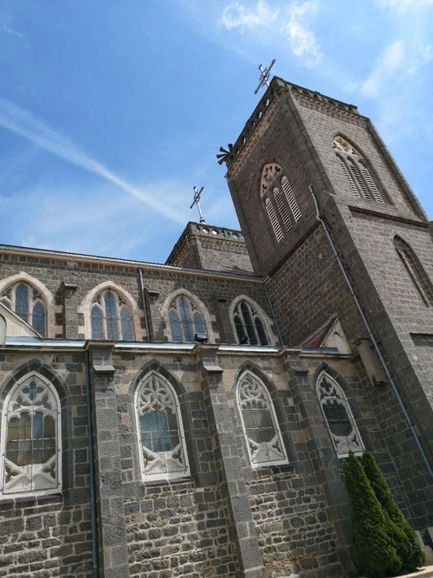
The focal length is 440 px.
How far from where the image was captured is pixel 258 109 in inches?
848

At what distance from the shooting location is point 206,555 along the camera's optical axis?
28.8ft

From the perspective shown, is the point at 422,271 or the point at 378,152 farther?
the point at 378,152

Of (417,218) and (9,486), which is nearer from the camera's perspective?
(9,486)

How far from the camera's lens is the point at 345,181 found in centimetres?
1789

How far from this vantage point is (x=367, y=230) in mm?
15984

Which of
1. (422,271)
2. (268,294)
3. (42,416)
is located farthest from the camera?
(268,294)

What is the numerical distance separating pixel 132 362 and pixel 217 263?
1506 centimetres

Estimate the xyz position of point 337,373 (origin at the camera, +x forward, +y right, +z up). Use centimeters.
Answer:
(1319, 361, -253)

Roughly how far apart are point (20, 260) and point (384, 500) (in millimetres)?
12777

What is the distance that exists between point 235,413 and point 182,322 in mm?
6203

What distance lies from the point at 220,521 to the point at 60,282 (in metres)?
9.39

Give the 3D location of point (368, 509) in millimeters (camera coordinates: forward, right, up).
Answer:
(9555, 3289, -4778)

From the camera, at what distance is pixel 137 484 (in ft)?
29.2

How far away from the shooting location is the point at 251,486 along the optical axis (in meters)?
9.97

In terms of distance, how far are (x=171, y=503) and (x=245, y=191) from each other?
54.8 feet

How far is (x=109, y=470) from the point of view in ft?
27.8

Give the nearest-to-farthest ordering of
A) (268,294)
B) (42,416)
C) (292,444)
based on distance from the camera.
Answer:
1. (42,416)
2. (292,444)
3. (268,294)

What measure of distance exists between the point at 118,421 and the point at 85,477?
1.22m

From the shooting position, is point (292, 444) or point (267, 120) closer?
point (292, 444)

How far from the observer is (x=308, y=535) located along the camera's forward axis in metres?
9.95

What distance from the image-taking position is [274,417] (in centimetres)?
1135

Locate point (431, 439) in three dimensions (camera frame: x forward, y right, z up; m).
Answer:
(11.54, 5.62, -3.94)
